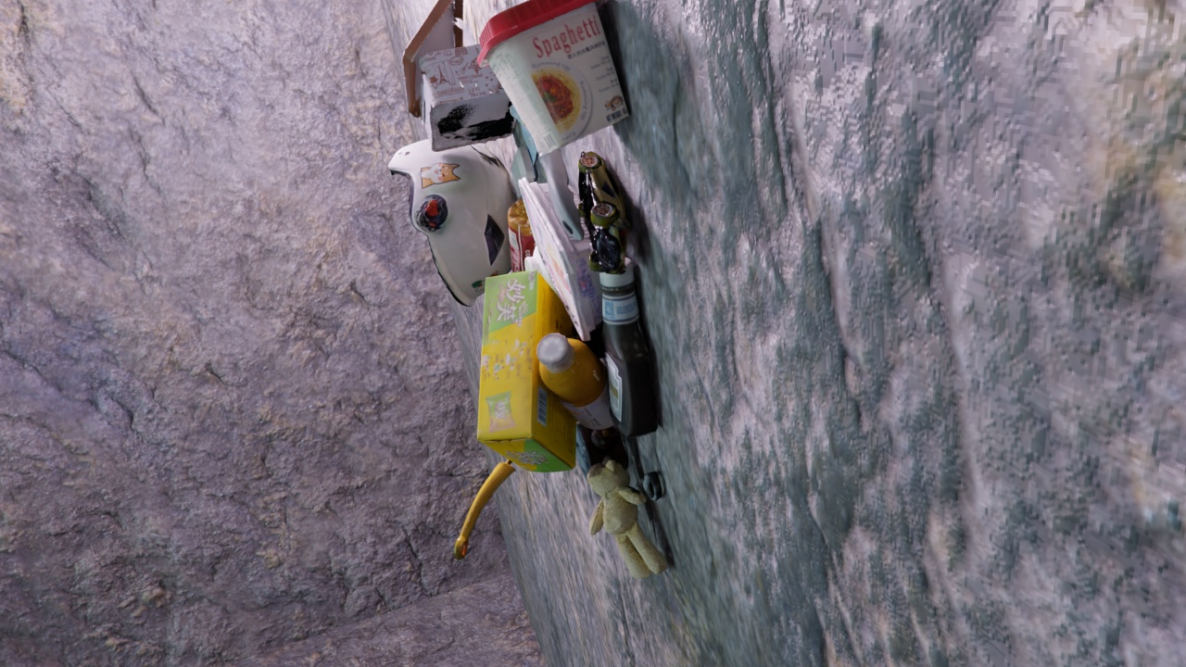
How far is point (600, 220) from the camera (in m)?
0.84
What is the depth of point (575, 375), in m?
0.95
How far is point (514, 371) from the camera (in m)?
1.00
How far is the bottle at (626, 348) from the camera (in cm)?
91.1
